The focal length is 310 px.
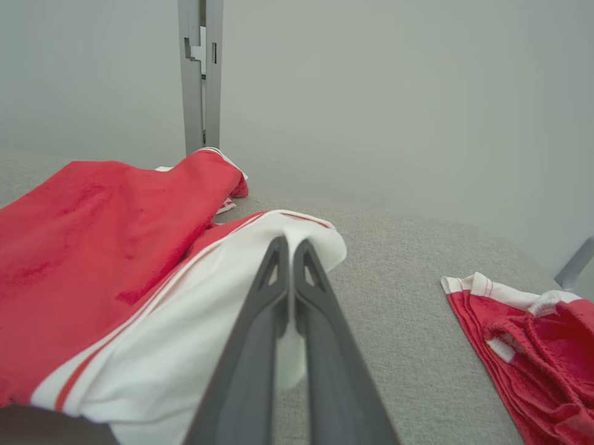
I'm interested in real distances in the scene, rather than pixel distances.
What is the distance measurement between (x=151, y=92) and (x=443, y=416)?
0.69 m

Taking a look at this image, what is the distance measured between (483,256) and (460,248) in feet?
0.09

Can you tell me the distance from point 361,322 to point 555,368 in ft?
0.42

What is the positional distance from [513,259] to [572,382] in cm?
20.4

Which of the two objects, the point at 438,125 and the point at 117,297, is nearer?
the point at 117,297

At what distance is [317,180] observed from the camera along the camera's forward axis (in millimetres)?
702

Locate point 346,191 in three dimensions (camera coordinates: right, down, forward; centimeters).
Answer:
(11.3, -7.1, 71.4)

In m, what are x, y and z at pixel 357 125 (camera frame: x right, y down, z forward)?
(0.125, -0.200, 0.635)

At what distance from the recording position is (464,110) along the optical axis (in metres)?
0.62

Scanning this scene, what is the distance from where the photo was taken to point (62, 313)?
18.9cm

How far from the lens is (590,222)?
753 millimetres

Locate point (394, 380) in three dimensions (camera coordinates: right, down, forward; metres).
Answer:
(0.064, 0.105, 0.206)

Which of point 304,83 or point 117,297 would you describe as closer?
point 117,297

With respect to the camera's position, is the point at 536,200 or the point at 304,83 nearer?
the point at 304,83

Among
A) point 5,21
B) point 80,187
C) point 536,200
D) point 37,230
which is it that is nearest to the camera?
point 37,230

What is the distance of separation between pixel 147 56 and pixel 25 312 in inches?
21.91

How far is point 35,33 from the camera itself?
544 mm

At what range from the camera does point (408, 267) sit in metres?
0.31

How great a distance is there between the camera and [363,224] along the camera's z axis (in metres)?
0.37

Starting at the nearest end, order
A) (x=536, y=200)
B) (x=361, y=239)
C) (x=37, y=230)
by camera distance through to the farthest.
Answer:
1. (x=37, y=230)
2. (x=361, y=239)
3. (x=536, y=200)

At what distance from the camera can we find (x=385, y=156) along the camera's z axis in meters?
0.67

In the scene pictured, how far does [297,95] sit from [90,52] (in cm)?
42.0

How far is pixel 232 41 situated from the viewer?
21.94 inches
